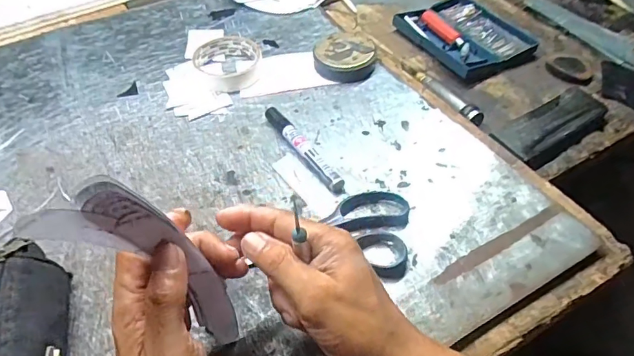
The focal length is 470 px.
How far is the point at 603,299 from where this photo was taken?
1052 millimetres

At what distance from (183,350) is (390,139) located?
32.1 cm

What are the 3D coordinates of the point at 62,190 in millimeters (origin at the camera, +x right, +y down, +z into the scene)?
(-253, 12, 463)

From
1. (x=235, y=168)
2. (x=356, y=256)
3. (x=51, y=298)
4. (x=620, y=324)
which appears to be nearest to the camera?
(x=356, y=256)

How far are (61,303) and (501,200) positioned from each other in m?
0.382

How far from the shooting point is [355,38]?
1.905 feet

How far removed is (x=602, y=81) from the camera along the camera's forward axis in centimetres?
59.2

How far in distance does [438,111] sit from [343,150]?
12.0cm

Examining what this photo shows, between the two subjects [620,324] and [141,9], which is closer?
[141,9]

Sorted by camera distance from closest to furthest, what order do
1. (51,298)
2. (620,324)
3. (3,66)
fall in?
1. (51,298)
2. (3,66)
3. (620,324)

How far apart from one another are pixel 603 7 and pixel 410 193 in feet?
1.789

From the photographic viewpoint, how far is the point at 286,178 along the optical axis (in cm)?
46.9

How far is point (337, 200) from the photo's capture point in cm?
44.8

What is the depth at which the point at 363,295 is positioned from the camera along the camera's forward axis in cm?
27.8

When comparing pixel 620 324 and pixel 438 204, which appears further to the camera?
pixel 620 324

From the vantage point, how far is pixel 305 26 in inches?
25.57

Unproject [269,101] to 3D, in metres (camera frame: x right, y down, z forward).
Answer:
(-0.056, -0.090, 0.547)

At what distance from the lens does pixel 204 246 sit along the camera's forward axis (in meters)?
0.298

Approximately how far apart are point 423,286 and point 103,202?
0.258 m

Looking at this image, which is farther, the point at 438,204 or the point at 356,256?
the point at 438,204

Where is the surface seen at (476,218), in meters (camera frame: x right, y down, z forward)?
(0.143, 0.037, 0.419)

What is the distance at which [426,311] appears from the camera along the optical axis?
1.201 feet

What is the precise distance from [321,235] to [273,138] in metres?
0.228
